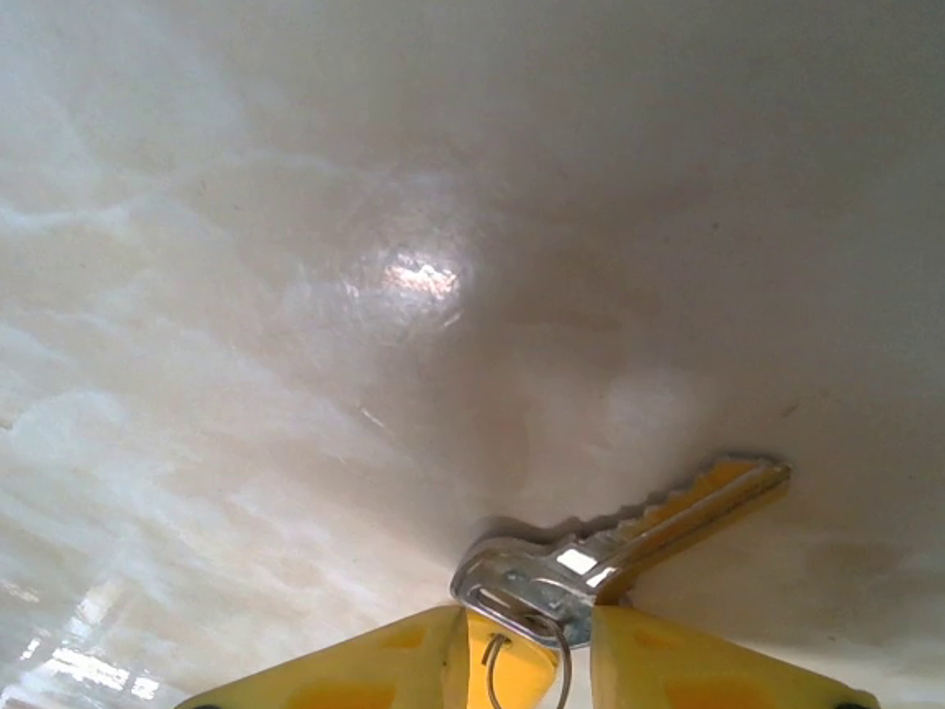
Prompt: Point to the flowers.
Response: I'd need a view that shows the flowers, and this one doesn't.

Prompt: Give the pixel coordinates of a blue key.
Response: I don't see the blue key anywhere in the frame.

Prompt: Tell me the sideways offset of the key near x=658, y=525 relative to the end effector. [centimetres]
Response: right 1.5cm

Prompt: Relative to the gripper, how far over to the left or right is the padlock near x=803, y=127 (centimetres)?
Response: I can't find the padlock in this picture.

